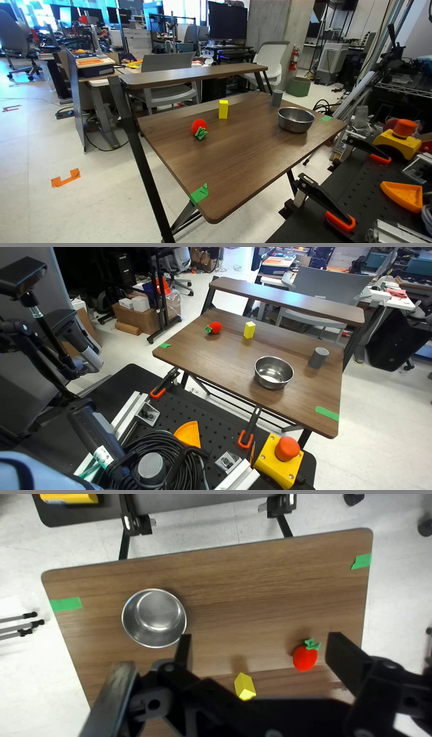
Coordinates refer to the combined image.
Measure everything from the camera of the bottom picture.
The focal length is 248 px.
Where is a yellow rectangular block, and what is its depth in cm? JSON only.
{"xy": [244, 686], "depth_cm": 52.0}
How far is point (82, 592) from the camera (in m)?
0.485
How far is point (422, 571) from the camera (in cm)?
123.7
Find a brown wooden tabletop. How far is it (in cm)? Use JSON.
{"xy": [236, 622], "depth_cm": 52.5}
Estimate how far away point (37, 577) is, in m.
1.181
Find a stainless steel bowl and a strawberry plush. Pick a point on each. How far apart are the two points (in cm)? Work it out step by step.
Stainless steel bowl: at (154, 618), depth: about 51.1 cm
Strawberry plush: at (305, 659), depth: about 52.3 cm
Difference in the image plane: about 32.8 cm
Depth difference = 52.3 - 51.1 = 1.2 cm
Total distance = sqrt(difference in the image plane^2 + depth difference^2) = sqrt(32.8^2 + 1.2^2) = 32.8 cm
